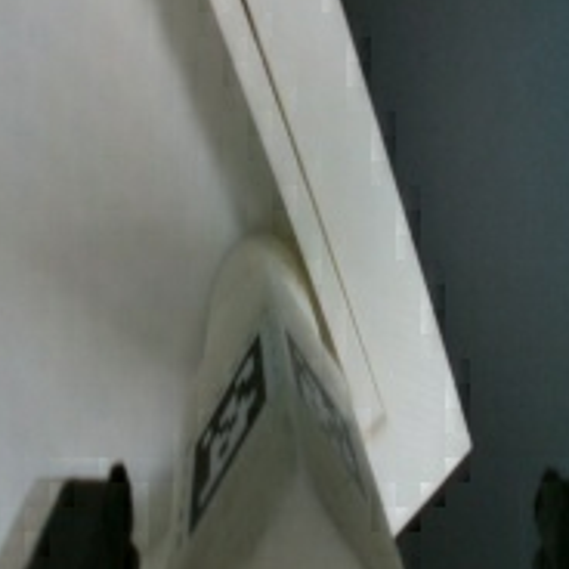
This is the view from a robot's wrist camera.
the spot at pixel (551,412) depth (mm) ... 185
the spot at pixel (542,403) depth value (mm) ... 184
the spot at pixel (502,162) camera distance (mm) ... 166
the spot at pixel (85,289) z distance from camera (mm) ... 153
